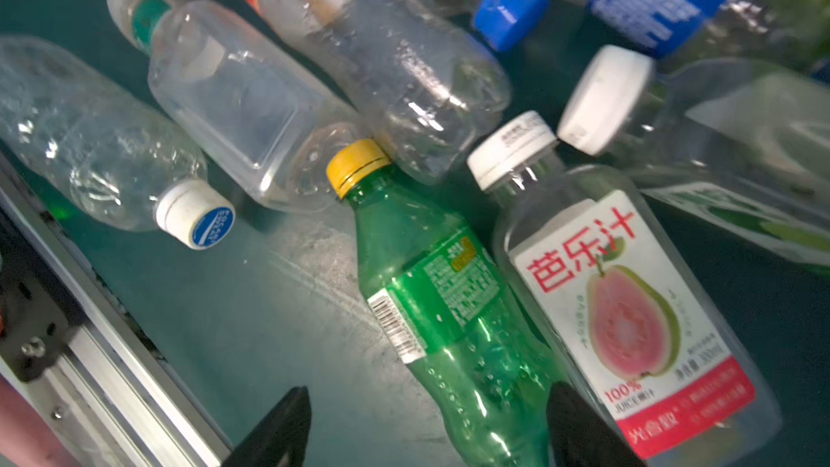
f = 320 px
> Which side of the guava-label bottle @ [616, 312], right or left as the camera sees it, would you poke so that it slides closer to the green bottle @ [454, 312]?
right
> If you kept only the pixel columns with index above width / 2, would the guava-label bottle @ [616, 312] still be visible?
yes
